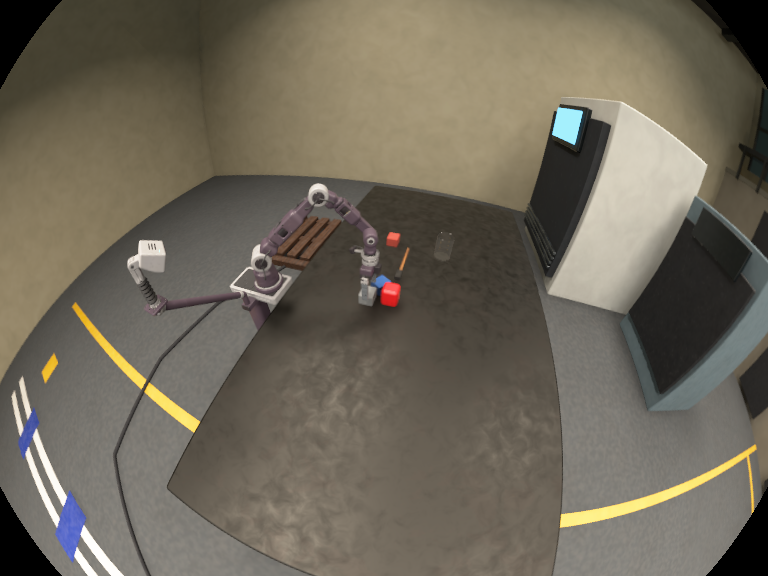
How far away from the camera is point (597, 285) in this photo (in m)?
2.27

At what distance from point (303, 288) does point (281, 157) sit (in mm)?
4871

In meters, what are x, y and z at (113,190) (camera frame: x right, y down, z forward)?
(-5.154, -1.858, 2.763)

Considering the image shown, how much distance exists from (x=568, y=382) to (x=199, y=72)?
27.977 feet

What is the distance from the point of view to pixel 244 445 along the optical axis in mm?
656

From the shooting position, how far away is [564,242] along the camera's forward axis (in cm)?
220.0

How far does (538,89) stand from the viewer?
2.79 meters

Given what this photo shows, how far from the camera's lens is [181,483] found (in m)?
0.50

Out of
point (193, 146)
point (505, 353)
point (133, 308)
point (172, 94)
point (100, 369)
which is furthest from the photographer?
point (193, 146)

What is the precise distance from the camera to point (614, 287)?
86.63 inches

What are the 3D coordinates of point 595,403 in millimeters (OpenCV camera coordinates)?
(1819, 994, 1562)

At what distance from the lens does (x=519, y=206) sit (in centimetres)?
423.9

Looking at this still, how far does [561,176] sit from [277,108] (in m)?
5.07

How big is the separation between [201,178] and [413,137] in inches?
205.10

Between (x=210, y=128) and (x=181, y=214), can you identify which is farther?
(x=210, y=128)

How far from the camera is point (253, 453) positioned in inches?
25.27

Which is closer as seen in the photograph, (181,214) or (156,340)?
(156,340)

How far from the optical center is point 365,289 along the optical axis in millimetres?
1039

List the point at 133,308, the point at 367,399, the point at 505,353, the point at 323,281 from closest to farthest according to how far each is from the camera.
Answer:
the point at 367,399, the point at 505,353, the point at 323,281, the point at 133,308

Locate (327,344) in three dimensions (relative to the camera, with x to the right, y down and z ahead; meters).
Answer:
(-0.222, 0.222, 0.992)

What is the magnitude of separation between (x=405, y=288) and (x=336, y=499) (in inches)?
37.38

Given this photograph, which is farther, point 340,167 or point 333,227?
point 340,167

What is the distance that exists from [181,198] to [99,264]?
245.1cm
